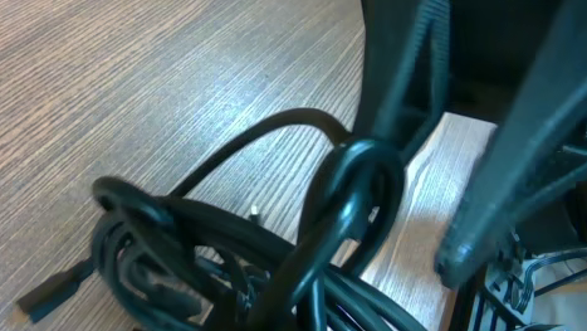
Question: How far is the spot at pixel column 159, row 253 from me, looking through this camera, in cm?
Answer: 11.5

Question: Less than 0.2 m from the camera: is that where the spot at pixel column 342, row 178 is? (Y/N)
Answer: Y

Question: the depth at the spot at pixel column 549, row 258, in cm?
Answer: 42.6

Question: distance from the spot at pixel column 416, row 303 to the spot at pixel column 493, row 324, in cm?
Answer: 8.1

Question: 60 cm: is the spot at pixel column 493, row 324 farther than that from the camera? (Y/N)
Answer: N

